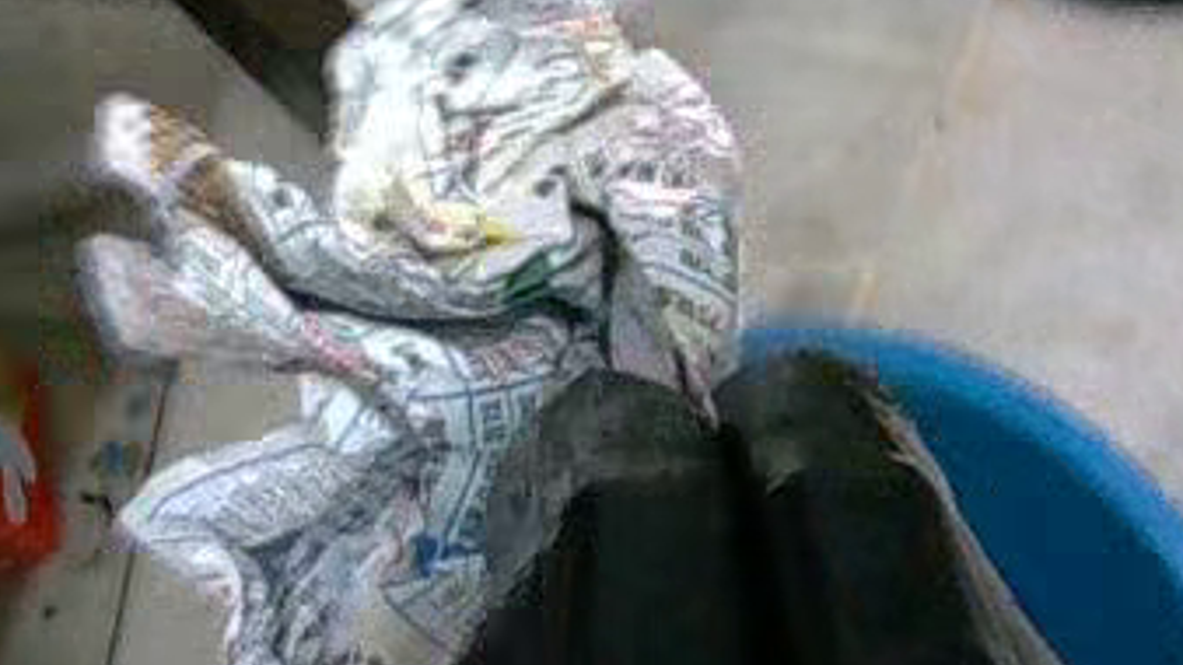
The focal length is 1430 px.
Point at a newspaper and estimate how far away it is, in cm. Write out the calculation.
Pixel: (523, 232)
Edge pixels: (155, 552), (736, 307)
Apparent size = √((736 − 155)² + (552 − 307)²) = 631 px
Real size ≈ 4.8 cm
Depth = focal length × real size ÷ apparent size = 1430 × 4.8 ÷ 631 = 10.9 cm
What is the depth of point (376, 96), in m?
0.112
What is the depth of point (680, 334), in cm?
10.3
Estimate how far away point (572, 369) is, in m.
0.113
